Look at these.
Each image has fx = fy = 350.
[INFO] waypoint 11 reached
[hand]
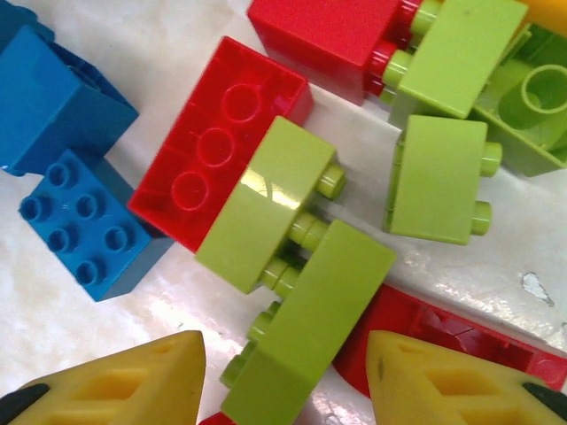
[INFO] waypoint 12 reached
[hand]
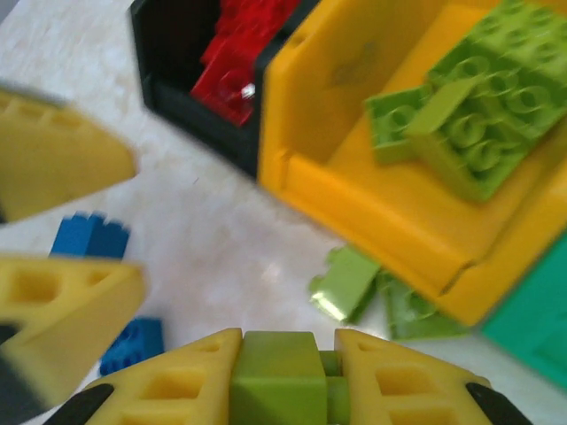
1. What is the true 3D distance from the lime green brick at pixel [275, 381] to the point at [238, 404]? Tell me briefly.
Close to 8 mm.
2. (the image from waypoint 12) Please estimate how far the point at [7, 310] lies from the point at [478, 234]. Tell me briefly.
Looks like 183 mm.
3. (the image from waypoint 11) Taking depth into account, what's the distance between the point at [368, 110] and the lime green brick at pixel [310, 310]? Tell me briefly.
72 mm or so.
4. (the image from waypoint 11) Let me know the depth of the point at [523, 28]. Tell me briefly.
Roughly 91 mm.
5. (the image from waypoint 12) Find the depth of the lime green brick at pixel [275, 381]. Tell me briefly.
About 68 mm.
